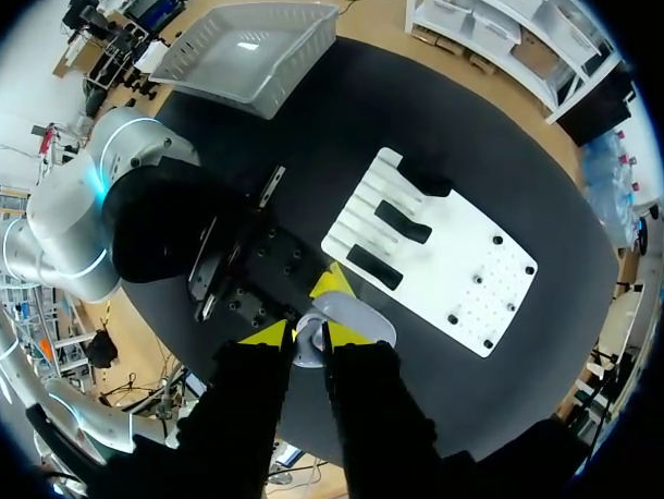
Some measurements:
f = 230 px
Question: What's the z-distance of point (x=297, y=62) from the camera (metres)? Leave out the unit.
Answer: 0.250

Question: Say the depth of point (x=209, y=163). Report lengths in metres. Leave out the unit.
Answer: 0.317

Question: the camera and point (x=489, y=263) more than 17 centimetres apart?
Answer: yes

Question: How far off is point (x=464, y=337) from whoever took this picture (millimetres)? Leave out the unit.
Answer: 261

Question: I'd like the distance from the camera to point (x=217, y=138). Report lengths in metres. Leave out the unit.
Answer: 0.315

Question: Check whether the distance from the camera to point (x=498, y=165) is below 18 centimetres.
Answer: no

